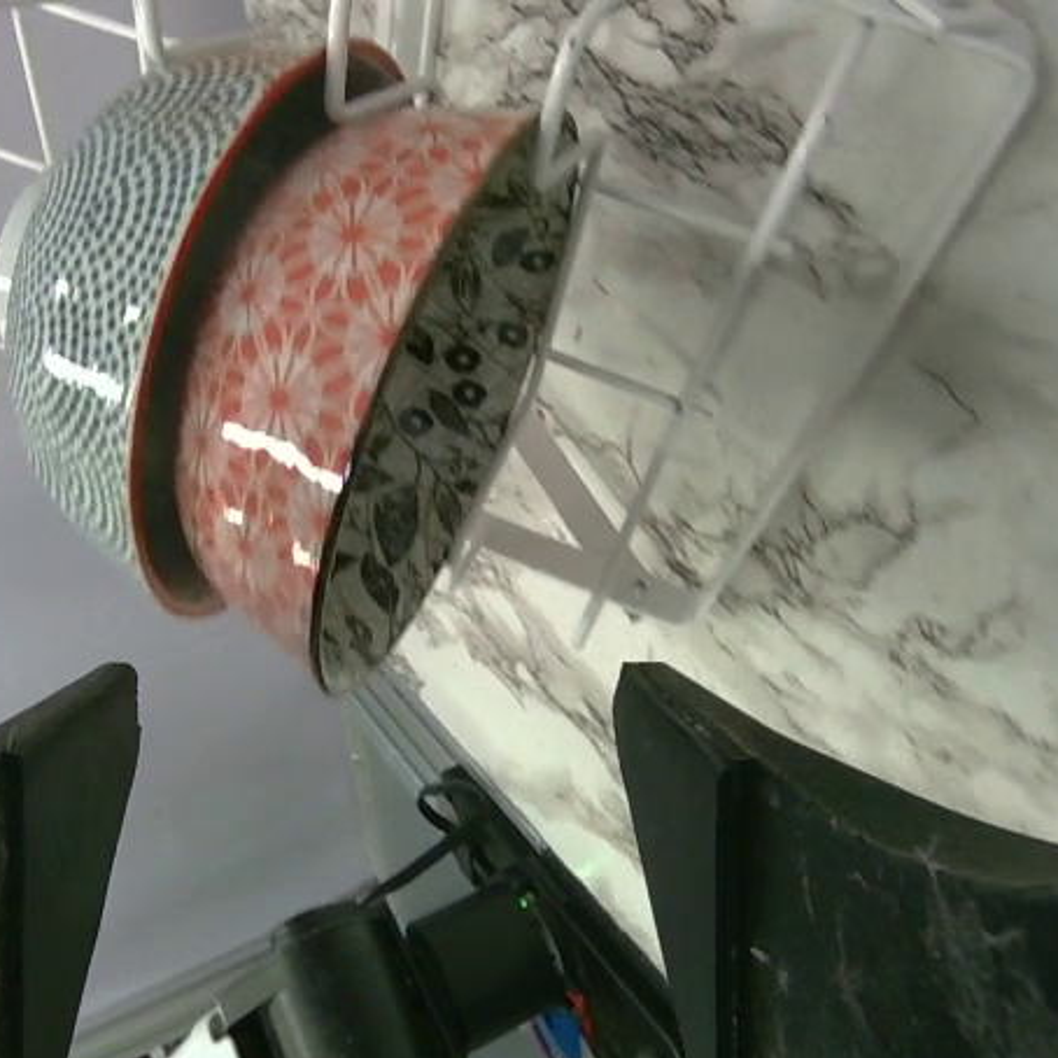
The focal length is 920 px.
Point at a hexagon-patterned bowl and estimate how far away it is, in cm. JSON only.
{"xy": [138, 220], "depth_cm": 13.6}
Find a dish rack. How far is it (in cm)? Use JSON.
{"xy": [749, 397], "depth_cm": 21.8}
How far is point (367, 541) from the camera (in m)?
0.213
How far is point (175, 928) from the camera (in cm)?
71.1
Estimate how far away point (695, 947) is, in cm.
11.1
